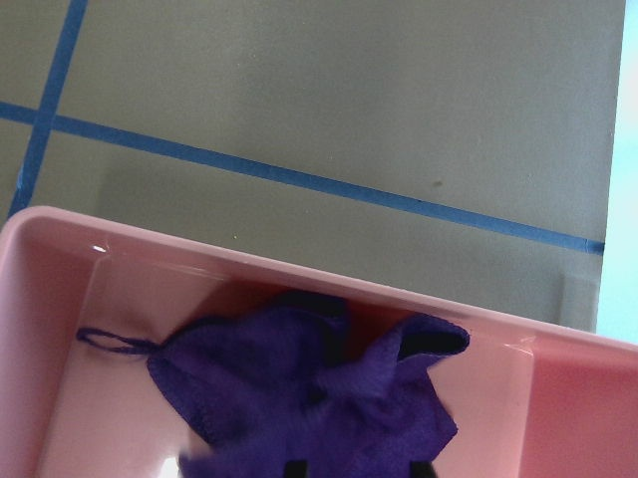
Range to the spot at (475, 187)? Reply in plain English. The distance between the lens and the spot at (475, 187) is 339 mm.
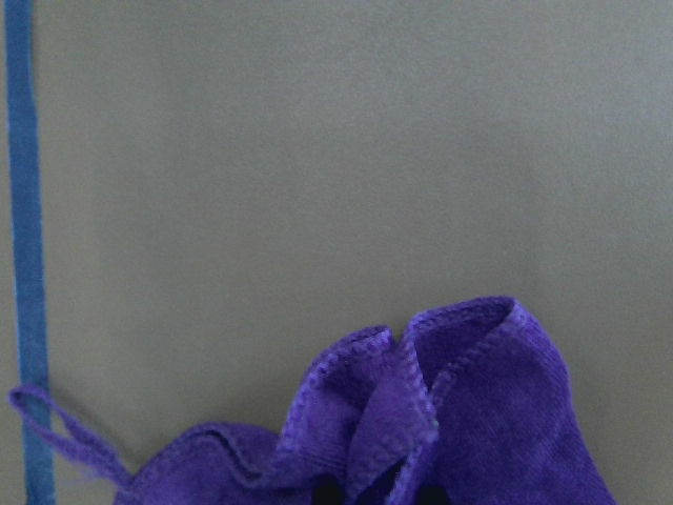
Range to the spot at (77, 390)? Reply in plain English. The distance between the lens and the spot at (77, 390) is 166 mm.
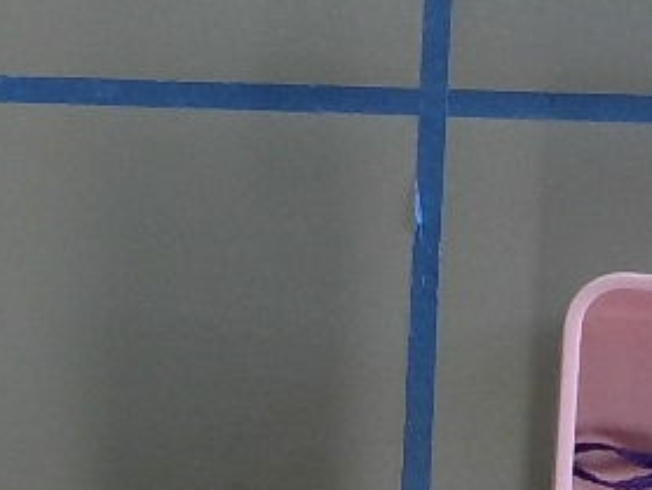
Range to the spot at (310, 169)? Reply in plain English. The distance between the lens and the spot at (310, 169) is 396 mm.
